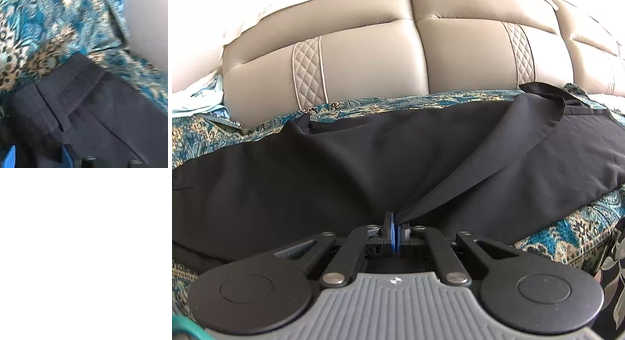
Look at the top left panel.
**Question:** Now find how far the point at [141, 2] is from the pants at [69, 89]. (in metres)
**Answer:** 0.424 metres

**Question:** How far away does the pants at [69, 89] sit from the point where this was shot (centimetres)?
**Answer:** 21.8 centimetres

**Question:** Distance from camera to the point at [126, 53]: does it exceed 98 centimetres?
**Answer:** Nope

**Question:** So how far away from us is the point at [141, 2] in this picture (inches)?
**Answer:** 20.8 inches

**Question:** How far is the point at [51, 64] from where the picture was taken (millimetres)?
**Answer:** 270 millimetres

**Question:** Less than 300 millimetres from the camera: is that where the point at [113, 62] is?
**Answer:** Nope

